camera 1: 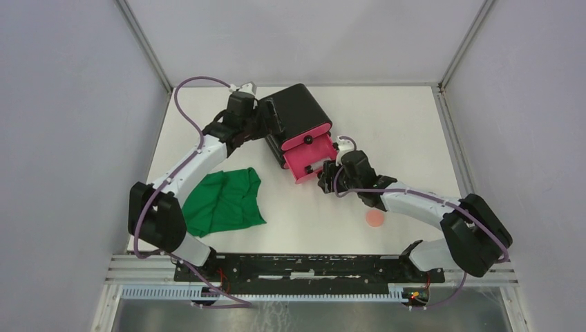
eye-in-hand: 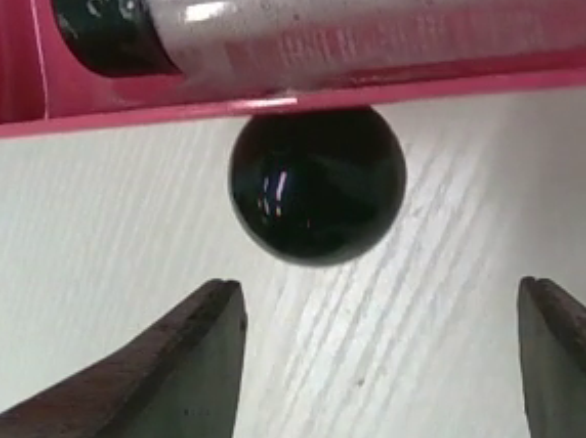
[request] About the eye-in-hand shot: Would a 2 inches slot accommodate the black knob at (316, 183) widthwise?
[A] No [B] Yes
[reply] B
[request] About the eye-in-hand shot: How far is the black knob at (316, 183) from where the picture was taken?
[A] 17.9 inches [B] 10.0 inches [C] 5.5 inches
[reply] C
